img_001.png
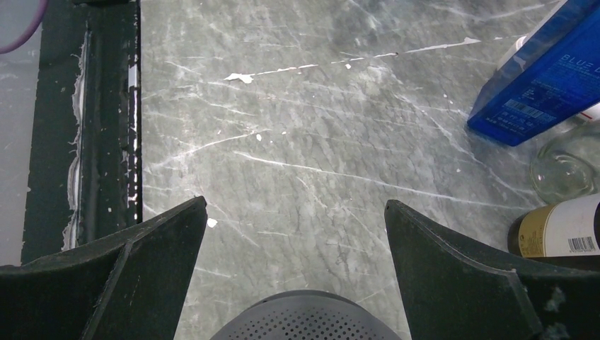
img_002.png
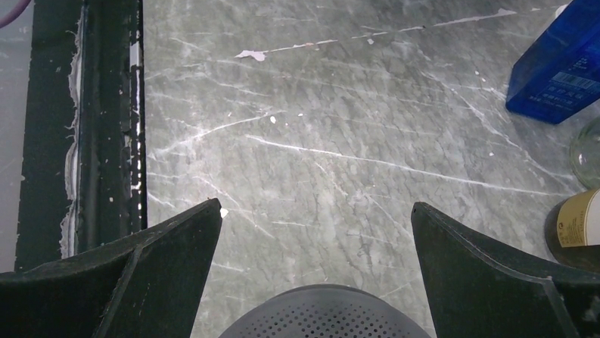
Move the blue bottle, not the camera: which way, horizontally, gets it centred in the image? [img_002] Left.
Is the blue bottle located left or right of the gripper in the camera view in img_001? Right.
